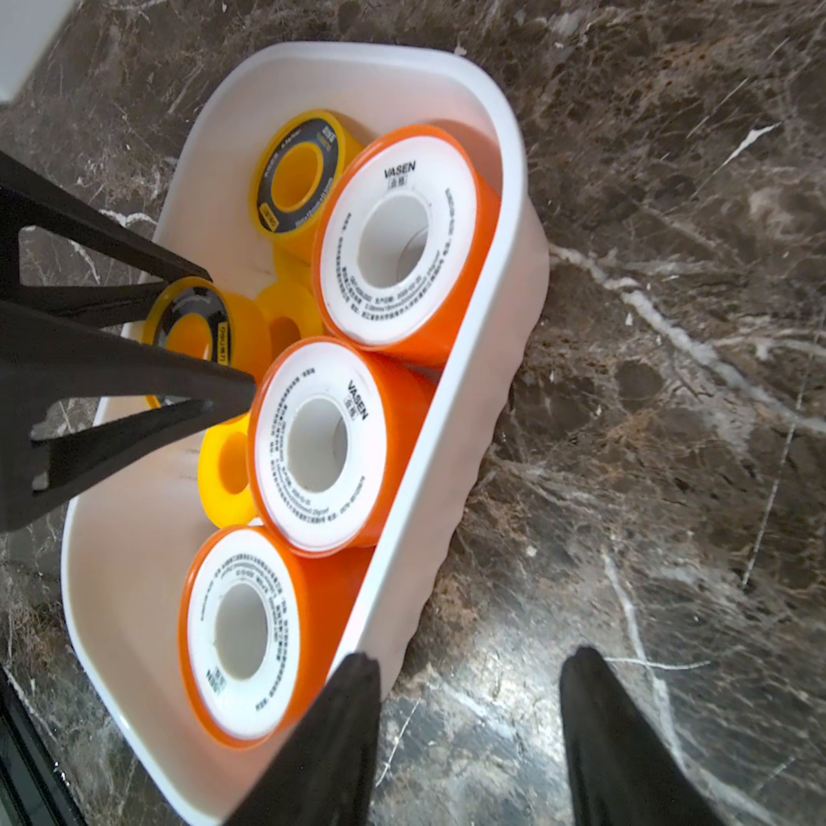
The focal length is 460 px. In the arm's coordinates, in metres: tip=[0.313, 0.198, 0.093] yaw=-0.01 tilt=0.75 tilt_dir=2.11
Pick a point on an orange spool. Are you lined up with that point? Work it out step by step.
Orange spool: pixel (267, 604)
Where the gripper would land if lowered straight down: (571, 593)
Error right in the image: about -0.097 m
Error up in the image: about -0.004 m
Image right, in the arm's axes = (cos(yaw), sin(yaw)) = (cos(-0.01), sin(-0.01)) = (1.000, -0.010)
Image up, in the arm's axes = (-sin(yaw), cos(yaw)) = (0.010, 1.000)
Move = error right * image right + error up * image up = -0.097 * (1.000, -0.010) + (-0.004) * (0.010, 1.000) = (-0.097, -0.003) m
New position = tip + move = (0.313, 0.198) + (-0.097, -0.003) = (0.216, 0.195) m
Length of the move = sqrt((-0.097)^2 + (-0.003)^2) = 0.097 m
Lined up (within 0.02 m)? 0.097 >= 0.02, so no
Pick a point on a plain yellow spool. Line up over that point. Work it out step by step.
Plain yellow spool: pixel (221, 466)
Where the gripper would land if lowered straight down: (571, 593)
Error right in the image: about -0.164 m
Error up in the image: about 0.044 m
Image right, in the arm's axes = (cos(yaw), sin(yaw)) = (cos(-0.01), sin(-0.01)) = (1.000, -0.010)
Image up, in the arm's axes = (-sin(yaw), cos(yaw)) = (0.010, 1.000)
Move = error right * image right + error up * image up = -0.164 * (1.000, -0.010) + 0.044 * (0.010, 1.000) = (-0.164, 0.046) m
New position = tip + move = (0.313, 0.198) + (-0.164, 0.046) = (0.149, 0.244) m
Length of the move = sqrt((-0.164)^2 + 0.046^2) = 0.170 m
Lined up before the move (within 0.02 m)? 0.170 >= 0.02, so no
